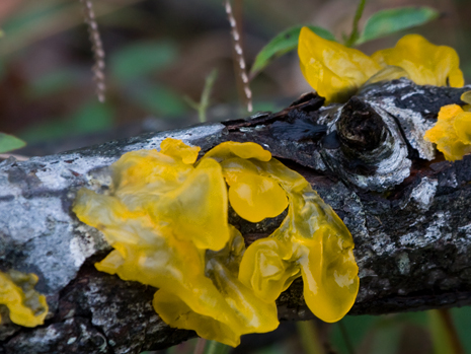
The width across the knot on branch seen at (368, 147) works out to 1.4 centimetres.
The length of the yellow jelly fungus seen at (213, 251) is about 4.2 centimetres.
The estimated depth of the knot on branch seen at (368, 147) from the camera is 14.5 centimetres.
